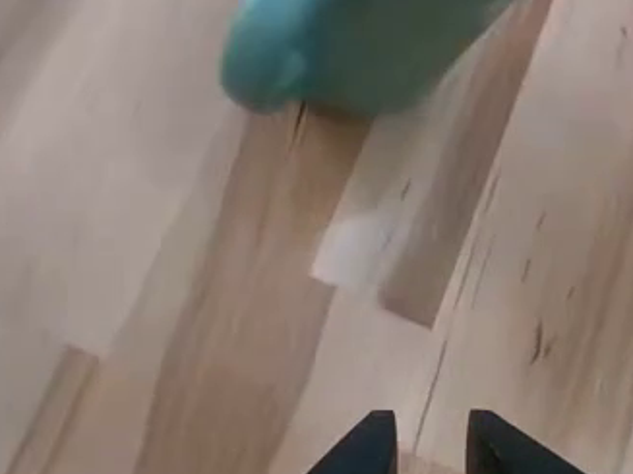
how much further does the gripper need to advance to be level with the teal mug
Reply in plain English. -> Close to 71 millimeters.
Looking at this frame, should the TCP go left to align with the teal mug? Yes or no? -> Yes
